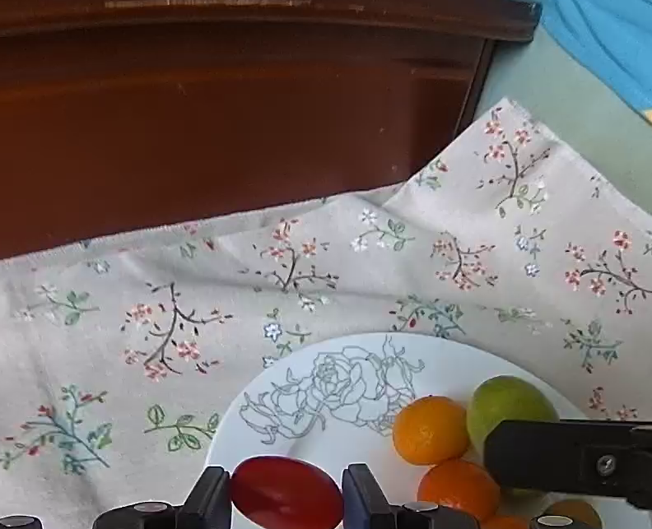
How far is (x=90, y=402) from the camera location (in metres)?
0.251

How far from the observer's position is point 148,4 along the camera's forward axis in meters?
0.239

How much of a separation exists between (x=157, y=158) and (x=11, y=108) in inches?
3.37

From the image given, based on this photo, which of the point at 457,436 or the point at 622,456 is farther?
the point at 457,436

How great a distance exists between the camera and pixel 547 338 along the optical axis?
0.352m

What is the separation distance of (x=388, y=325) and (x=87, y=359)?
0.511 feet

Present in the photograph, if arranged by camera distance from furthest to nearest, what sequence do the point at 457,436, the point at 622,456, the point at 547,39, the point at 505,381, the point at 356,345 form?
the point at 547,39, the point at 356,345, the point at 505,381, the point at 457,436, the point at 622,456

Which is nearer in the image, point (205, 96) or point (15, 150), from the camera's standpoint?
point (15, 150)

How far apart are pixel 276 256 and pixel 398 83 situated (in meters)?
0.132

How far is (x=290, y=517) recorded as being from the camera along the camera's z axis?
140 mm

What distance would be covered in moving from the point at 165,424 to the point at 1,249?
0.131 meters

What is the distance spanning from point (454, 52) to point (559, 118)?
0.083 metres

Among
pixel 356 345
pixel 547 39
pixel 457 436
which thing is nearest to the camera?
pixel 457 436

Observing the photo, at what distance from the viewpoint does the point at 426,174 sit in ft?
1.369

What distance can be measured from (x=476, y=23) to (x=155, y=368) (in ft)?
0.899

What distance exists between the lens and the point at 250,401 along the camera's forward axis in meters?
0.255

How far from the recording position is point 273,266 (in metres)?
0.354

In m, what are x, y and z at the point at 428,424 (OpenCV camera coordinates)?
(0.043, 0.065, 0.244)

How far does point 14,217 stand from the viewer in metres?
0.281

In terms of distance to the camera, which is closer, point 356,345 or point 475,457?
point 475,457

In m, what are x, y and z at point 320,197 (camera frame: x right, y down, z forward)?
(-0.003, -0.043, 0.394)

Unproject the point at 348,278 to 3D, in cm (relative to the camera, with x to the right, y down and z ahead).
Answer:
(1.3, 0.8, 36.1)

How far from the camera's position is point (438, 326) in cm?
33.6
